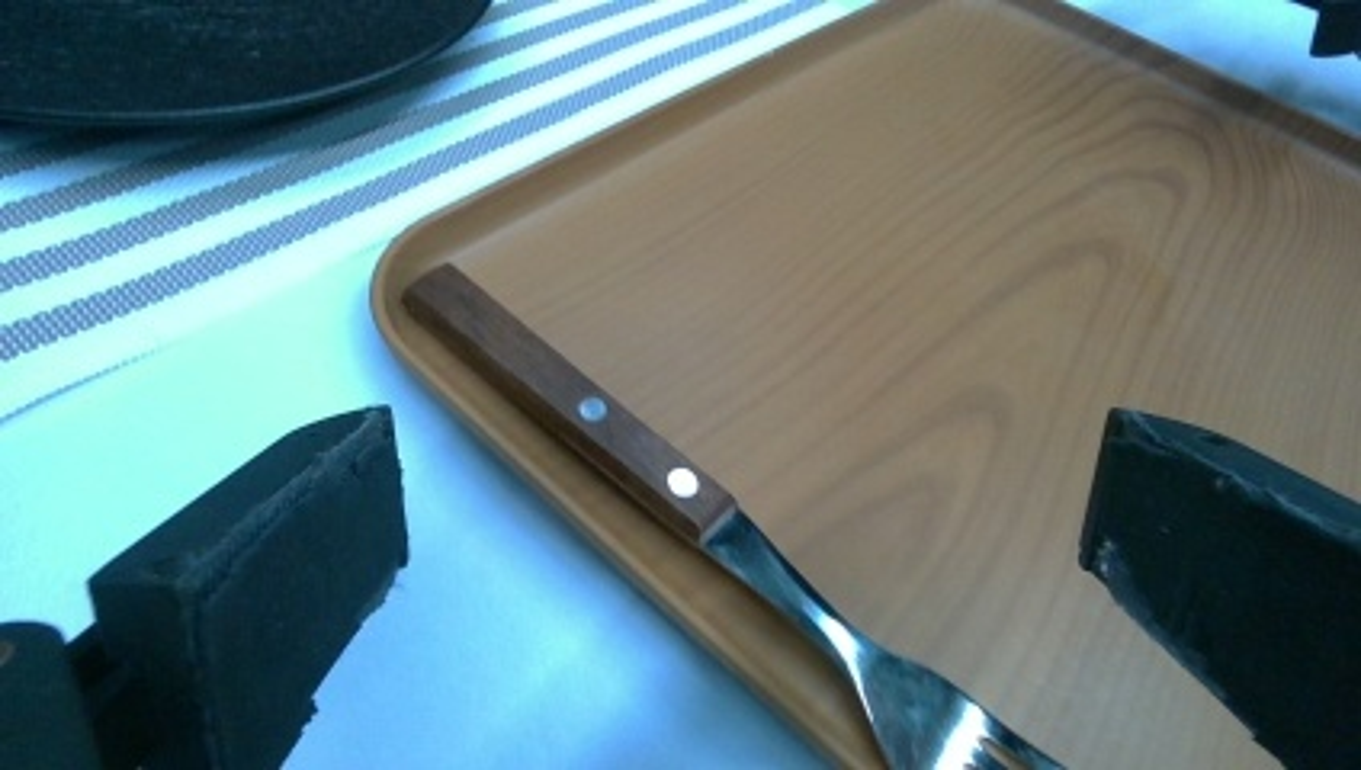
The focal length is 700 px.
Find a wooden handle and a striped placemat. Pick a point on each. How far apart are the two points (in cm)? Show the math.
Wooden handle: pixel (450, 306), depth ≈ 17.6 cm
Striped placemat: pixel (168, 222), depth ≈ 19.2 cm
Offset across the image ≈ 8.8 cm
Depth offset = 19.2 - 17.6 = 1.6 cm
Distance = sqrt(offset across the image^2 + depth offset^2) = sqrt(8.8^2 + 1.6^2) = 8.9 cm
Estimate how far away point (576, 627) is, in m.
0.143
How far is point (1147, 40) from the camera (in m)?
0.346
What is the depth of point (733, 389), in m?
0.184
